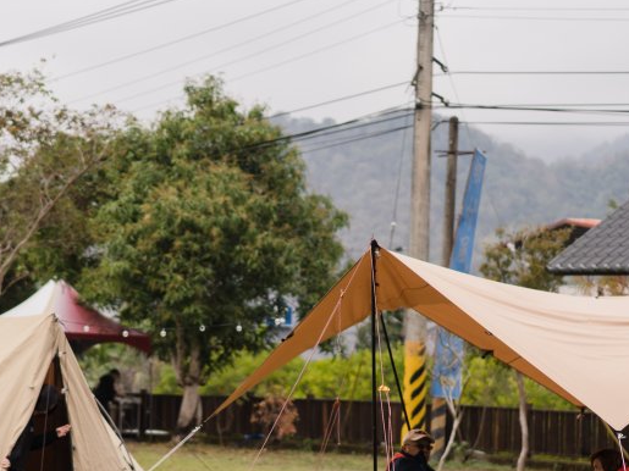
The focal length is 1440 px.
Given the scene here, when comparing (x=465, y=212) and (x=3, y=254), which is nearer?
(x=465, y=212)

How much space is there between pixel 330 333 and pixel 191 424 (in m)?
17.9

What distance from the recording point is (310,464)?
24.0 metres

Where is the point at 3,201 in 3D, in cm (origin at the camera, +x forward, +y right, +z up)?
(3130, -683, 74)

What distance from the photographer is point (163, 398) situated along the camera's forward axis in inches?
1236

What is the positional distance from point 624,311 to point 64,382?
4.90 m

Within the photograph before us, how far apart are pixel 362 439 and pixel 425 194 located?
9320 mm

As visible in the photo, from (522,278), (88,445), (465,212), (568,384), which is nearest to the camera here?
(568,384)

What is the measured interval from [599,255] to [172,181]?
10434 mm

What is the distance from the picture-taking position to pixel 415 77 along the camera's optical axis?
19032 millimetres

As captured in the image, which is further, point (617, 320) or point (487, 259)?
point (487, 259)

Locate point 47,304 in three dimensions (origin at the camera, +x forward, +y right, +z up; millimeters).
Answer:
(27003, -5049, -1307)

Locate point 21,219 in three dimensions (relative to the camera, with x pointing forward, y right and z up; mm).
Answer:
(31008, -6366, 356)

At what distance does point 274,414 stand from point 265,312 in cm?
205

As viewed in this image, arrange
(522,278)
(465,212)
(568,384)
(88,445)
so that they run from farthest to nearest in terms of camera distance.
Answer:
(522,278) → (465,212) → (88,445) → (568,384)

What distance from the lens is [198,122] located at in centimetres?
2854

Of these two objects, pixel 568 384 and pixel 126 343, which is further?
pixel 126 343

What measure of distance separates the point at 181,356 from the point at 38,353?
1614cm

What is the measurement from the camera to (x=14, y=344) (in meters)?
12.4

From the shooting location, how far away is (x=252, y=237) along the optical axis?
88.5 feet

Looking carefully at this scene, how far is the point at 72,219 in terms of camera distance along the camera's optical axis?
31.2 m

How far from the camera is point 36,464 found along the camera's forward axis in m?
13.2

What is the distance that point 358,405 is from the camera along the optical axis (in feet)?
90.4
